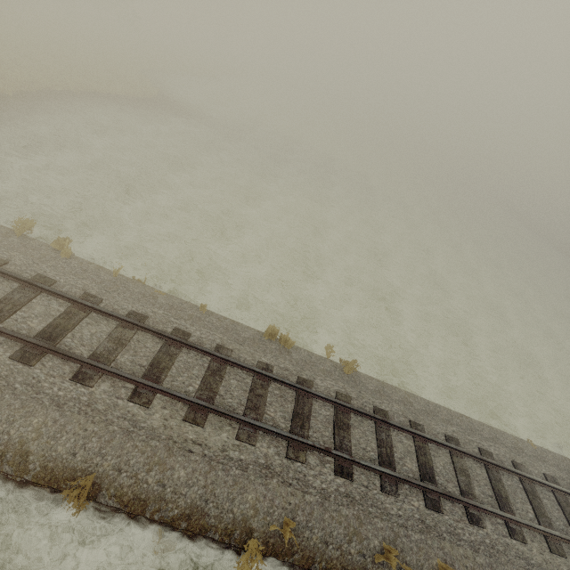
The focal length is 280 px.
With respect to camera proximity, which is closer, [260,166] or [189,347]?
[189,347]

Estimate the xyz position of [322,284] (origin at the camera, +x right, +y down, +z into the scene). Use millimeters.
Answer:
(2144, -25, 16141)

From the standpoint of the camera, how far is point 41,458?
590cm

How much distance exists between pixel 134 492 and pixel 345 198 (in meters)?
26.7

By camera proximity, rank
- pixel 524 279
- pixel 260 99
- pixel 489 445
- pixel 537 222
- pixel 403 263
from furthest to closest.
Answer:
pixel 537 222, pixel 260 99, pixel 524 279, pixel 403 263, pixel 489 445

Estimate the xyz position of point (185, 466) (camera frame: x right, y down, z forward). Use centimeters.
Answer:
(-229, 419, 658)

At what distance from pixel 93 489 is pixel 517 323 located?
27780mm

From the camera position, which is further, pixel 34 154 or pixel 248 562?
pixel 34 154

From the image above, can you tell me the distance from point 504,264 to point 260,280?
32.5 m

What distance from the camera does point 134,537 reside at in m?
6.10

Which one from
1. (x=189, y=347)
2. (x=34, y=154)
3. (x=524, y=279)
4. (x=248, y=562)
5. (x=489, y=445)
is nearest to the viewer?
(x=248, y=562)

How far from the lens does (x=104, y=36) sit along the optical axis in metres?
35.0

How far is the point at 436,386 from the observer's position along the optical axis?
1360cm

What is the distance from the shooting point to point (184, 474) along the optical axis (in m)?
6.47

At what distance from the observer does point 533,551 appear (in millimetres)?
8148

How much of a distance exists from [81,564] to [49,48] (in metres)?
34.7

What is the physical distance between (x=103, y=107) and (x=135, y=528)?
25.5 meters

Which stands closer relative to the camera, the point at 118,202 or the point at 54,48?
the point at 118,202

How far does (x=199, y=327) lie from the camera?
9.41 meters

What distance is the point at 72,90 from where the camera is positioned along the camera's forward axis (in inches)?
814

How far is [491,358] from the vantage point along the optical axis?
1734 centimetres
